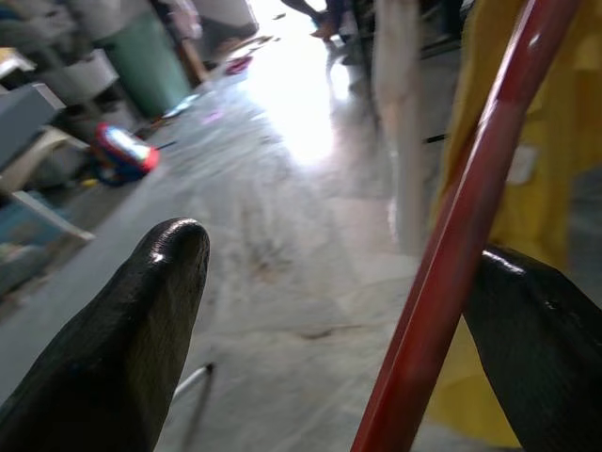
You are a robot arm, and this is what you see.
| depth at pixel x=544, y=336 | 6.5 centimeters. |
| depth at pixel x=263, y=277 | 112.9 centimeters. |
| depth at pixel x=134, y=307 | 6.2 centimeters. |
